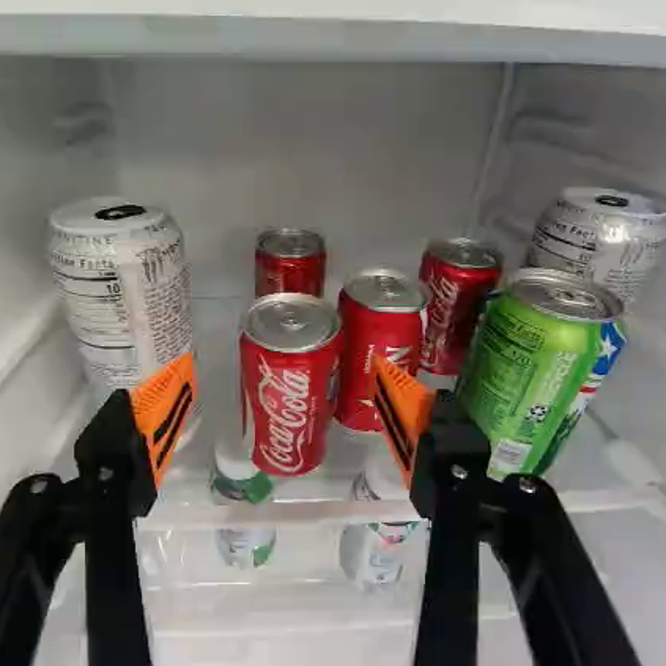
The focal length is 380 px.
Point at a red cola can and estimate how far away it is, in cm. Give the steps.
Location: (290, 257)
Edges: (255, 262), (325, 262)
Apparent size = 325 - 255 = 70 px
Physical size ≈ 5.3 cm
Depth = focal length × physical size / apparent size = 380 × 5.3 / 70 = 28.8 cm
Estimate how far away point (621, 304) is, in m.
0.186
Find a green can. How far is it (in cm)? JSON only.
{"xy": [536, 350], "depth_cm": 18.6}
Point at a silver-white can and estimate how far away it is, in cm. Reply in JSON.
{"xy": [599, 233], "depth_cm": 20.7}
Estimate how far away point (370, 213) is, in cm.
41.9
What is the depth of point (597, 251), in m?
0.208
